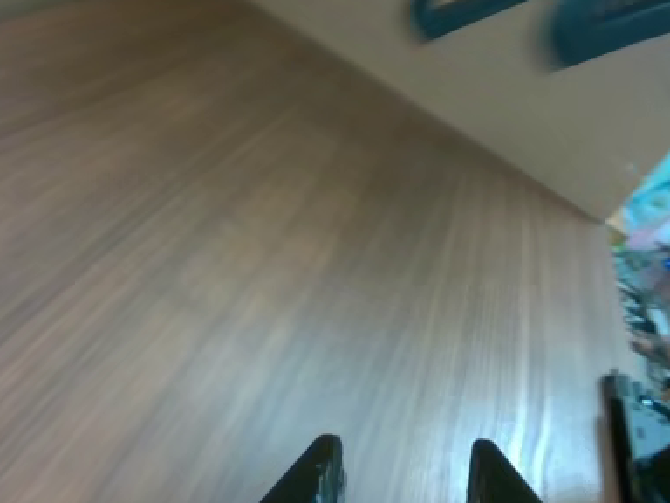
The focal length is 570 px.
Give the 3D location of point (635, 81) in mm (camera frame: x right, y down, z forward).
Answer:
(446, -254, 792)

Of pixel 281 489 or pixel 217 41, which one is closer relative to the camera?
pixel 281 489

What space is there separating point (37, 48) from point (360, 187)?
1.146ft

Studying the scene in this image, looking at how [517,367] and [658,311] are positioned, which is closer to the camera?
[517,367]

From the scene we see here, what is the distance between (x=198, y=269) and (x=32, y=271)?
115 mm

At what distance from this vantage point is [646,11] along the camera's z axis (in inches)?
6.32

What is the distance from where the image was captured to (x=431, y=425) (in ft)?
1.525

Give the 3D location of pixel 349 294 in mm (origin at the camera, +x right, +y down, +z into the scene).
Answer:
(15, 40, 535)

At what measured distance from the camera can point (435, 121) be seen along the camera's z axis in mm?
903

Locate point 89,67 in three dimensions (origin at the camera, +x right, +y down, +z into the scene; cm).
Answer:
(-24.4, -18.6, 61.0)

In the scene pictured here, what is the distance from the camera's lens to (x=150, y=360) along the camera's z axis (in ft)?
1.331

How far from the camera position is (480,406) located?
0.504m

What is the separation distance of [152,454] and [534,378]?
37.8cm

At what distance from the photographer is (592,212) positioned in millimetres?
927

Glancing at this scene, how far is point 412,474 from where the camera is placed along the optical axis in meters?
0.424

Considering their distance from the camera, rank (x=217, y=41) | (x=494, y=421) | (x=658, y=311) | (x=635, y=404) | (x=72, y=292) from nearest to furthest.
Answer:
1. (x=72, y=292)
2. (x=494, y=421)
3. (x=635, y=404)
4. (x=217, y=41)
5. (x=658, y=311)

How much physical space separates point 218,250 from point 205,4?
47.7cm

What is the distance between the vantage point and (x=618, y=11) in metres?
0.162

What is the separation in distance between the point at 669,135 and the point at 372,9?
49.5 centimetres

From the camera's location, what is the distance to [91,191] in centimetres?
49.3

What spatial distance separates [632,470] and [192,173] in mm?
503

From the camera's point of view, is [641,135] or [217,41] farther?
[641,135]

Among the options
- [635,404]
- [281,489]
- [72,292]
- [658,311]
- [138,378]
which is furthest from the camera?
[658,311]
